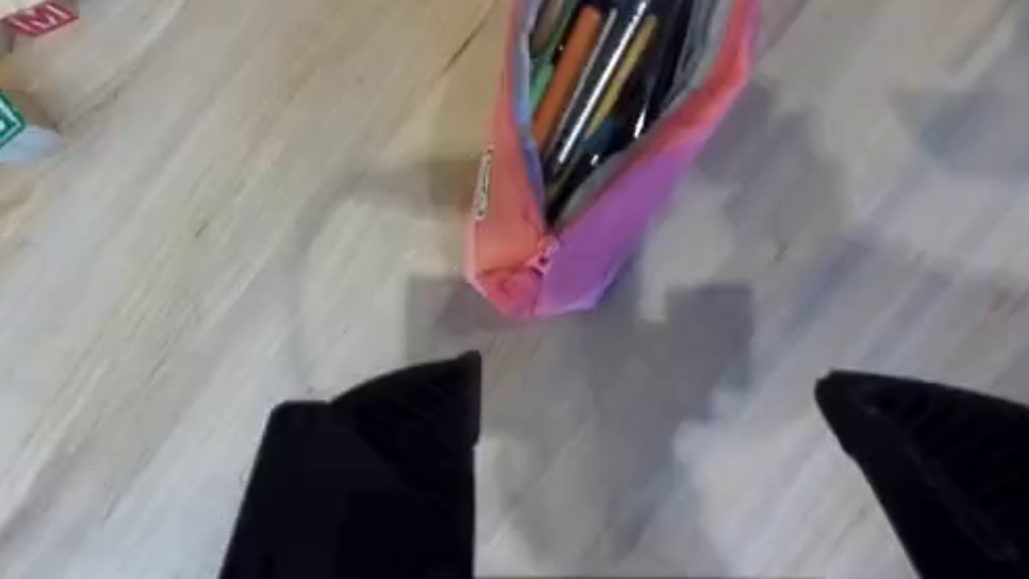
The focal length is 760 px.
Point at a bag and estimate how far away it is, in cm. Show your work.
Location: (603, 184)
Endpoints: (497, 97), (708, 137)
Span in pixels = sqrt((708 - 497)^2 + (137 - 97)^2) = 215 px
Actual span: about 10.1 cm
Distance from the camera = focal length * actual span / span in pixels = 760 * 10.1 / 215 = 35.7 cm
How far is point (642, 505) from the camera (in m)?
0.432
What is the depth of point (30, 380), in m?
0.434
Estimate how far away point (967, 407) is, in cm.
17.9
